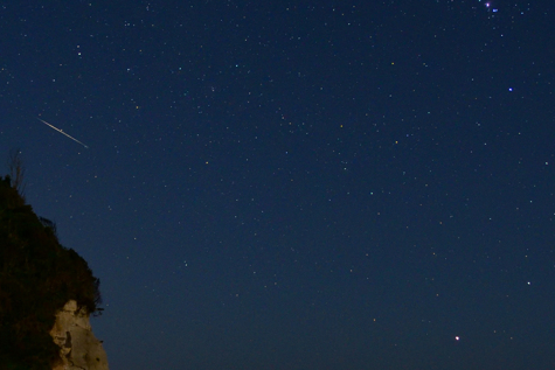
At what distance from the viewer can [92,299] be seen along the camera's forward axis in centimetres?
2276

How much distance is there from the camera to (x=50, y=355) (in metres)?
19.0

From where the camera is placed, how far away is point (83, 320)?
22107mm

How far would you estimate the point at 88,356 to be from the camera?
71.0 ft

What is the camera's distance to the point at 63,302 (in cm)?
2088
